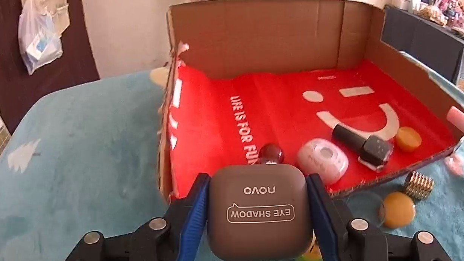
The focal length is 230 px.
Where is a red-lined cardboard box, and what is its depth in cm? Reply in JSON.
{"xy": [259, 38], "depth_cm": 35.2}
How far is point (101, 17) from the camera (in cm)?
98.7
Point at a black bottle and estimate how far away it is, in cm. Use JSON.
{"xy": [363, 143], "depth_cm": 24.4}
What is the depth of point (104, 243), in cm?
6.2
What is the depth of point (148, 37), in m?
1.14
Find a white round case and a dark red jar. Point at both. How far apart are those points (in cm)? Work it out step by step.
White round case: at (321, 160), depth ≈ 21.5 cm
Dark red jar: at (271, 153), depth ≈ 22.3 cm
Gap in the image plane ≈ 4.8 cm
Depth gap = 22.3 - 21.5 = 0.8 cm
Straight-line distance = sqrt(gap in the image plane^2 + depth gap^2) = sqrt(4.8^2 + 0.8^2) = 4.9 cm
